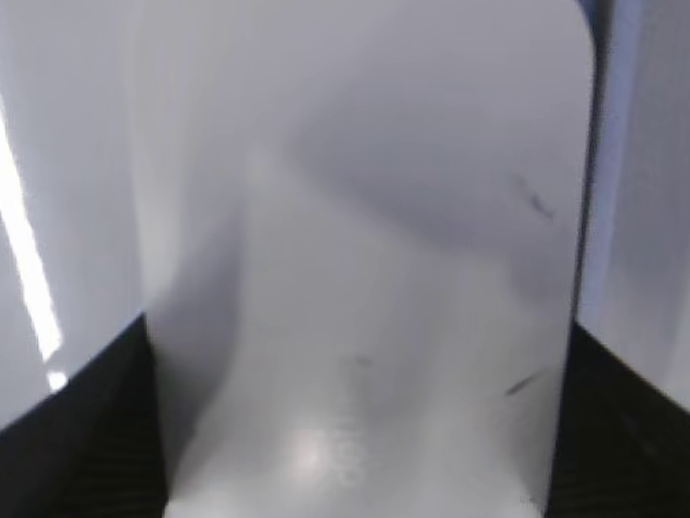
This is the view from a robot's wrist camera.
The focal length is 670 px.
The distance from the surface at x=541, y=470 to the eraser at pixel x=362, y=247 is 45 mm.
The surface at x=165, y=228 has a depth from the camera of 92 mm.
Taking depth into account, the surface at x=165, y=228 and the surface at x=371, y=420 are 40 mm apart.
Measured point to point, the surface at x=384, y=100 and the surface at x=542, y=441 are 56 mm apart.
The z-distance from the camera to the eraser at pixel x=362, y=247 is 90 mm.
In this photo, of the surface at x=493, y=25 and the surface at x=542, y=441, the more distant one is the surface at x=542, y=441.
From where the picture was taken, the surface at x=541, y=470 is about 104 mm away.
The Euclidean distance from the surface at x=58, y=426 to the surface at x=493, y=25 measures 71 mm.
